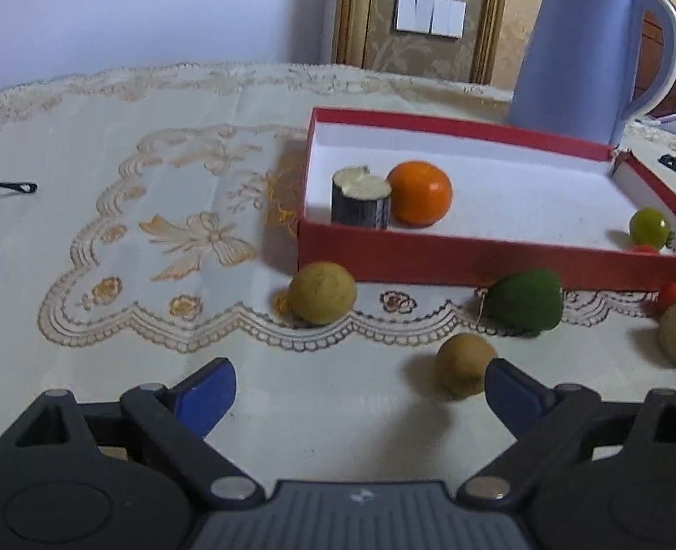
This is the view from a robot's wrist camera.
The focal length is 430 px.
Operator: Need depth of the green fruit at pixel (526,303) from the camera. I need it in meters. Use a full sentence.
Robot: The range from the camera to the green fruit at pixel (526,303) is 0.192m.
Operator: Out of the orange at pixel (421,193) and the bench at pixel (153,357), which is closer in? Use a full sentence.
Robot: Of the orange at pixel (421,193) and the bench at pixel (153,357), nearest the camera position is the bench.
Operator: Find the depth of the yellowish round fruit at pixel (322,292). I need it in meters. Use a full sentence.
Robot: The distance between the lens and the yellowish round fruit at pixel (322,292) is 0.186m.
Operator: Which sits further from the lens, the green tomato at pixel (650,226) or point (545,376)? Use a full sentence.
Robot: Measured from the camera, the farther of point (545,376) and the green tomato at pixel (650,226) is the green tomato at pixel (650,226).
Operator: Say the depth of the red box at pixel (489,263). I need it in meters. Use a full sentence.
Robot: The depth of the red box at pixel (489,263) is 0.215m.
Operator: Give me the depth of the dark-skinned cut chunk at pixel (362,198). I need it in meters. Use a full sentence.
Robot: The dark-skinned cut chunk at pixel (362,198) is at a depth of 0.231m.
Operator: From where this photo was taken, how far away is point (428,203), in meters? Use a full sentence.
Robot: As far as I can tell, point (428,203) is 0.252m from the camera.
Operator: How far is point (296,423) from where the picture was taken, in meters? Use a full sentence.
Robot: From the lens, point (296,423) is about 0.155m away.
